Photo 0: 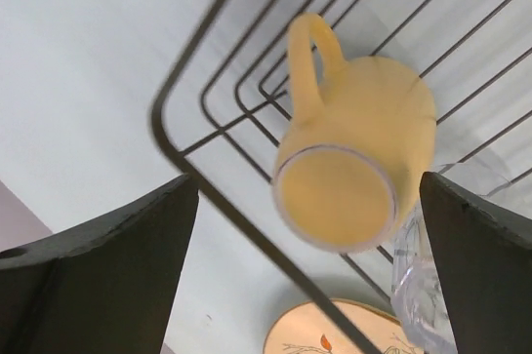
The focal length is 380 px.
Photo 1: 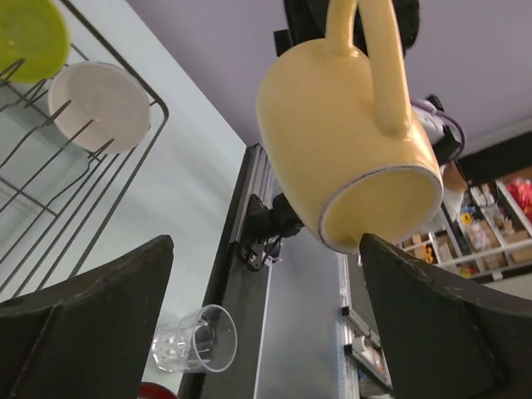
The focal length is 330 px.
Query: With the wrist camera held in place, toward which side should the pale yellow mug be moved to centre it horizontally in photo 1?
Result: left
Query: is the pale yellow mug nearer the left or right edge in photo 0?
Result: right
